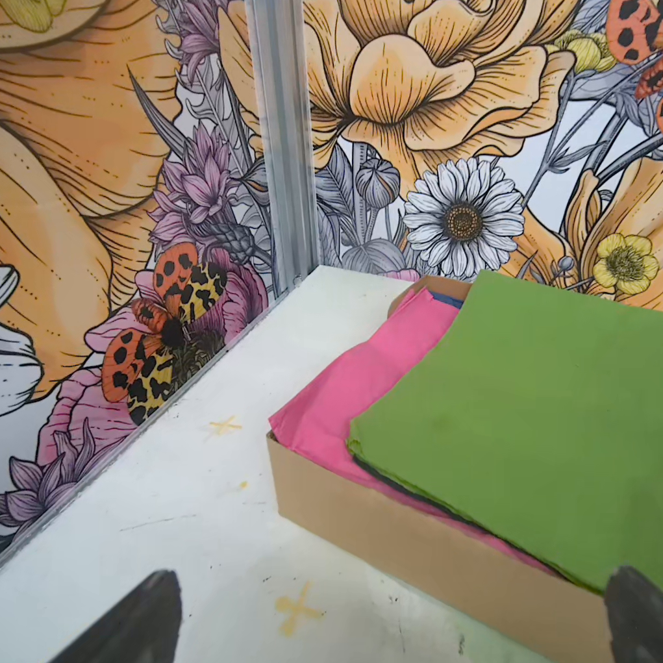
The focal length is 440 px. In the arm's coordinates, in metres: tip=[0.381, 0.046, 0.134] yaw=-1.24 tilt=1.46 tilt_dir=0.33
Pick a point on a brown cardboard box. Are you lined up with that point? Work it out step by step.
Brown cardboard box: pixel (396, 545)
Going straight down, the gripper lands: below the picture
Error right in the picture ≈ 0.005 m
Error up in the picture ≈ 0.076 m
Picture right, in the arm's axes = (cos(yaw), sin(yaw)) = (cos(-1.24), sin(-1.24)) = (0.325, -0.946)
Picture up, in the arm's axes = (-sin(yaw), cos(yaw)) = (0.946, 0.325)
Move = error right × picture right + error up × picture up = 0.005 × (0.325, -0.946) + 0.076 × (0.946, 0.325) = (0.074, 0.020) m
Target = tip + move = (0.381, 0.046) + (0.074, 0.020) = (0.455, 0.066) m
Distance to move = √(0.074² + 0.020²) = 0.077 m
Lined up (within 0.02 m)? 0.077 ≥ 0.02, so no
